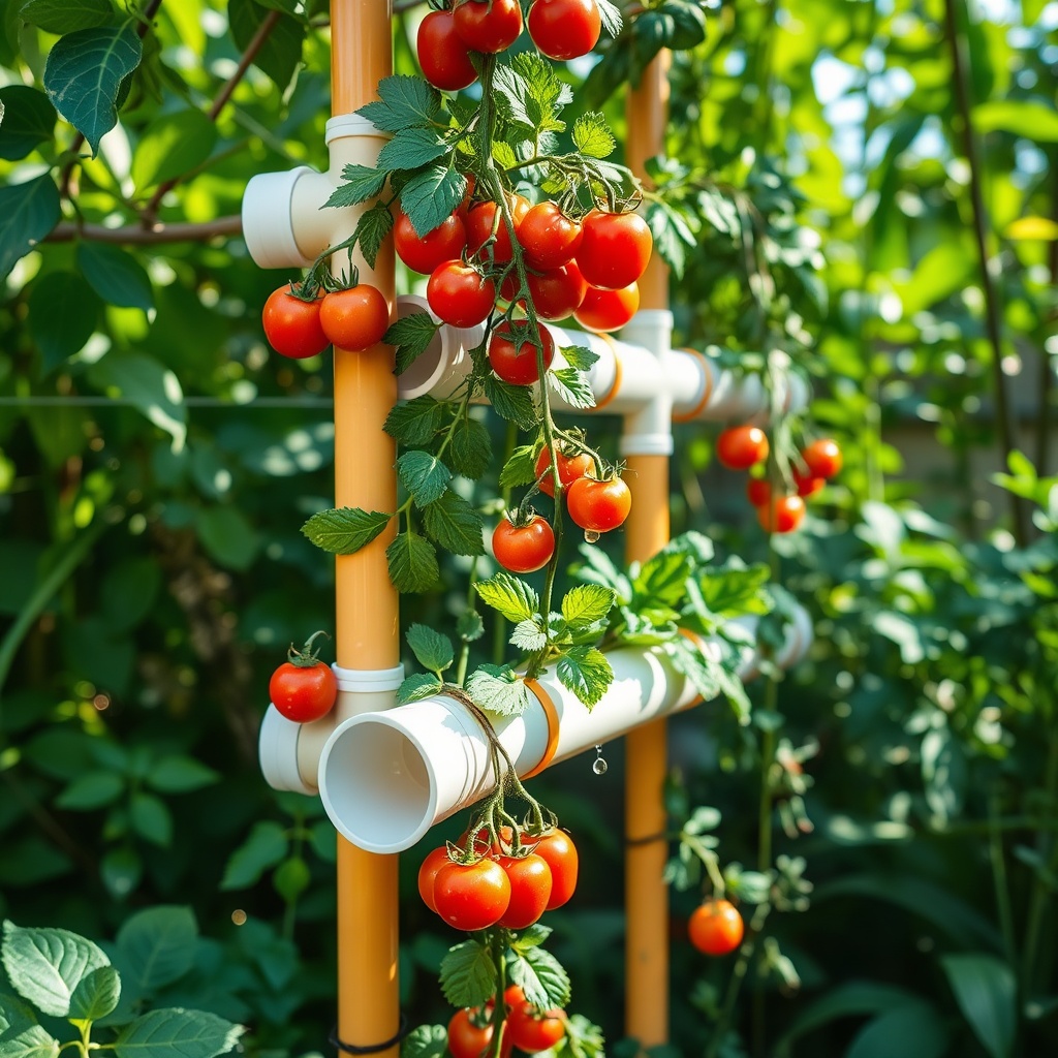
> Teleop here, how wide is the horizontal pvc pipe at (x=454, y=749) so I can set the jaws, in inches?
It measures about 2.1 in.
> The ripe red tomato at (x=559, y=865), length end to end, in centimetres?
Roughly 3.9 cm at its longest.
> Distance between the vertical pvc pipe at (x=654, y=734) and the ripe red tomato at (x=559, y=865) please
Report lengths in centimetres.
About 31.8 cm.
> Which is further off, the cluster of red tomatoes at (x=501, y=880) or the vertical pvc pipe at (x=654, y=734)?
The vertical pvc pipe is more distant.
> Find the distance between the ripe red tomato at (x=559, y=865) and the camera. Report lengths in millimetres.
Around 750 mm.
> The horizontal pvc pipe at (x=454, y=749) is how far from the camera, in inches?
Depth: 28.3 in.
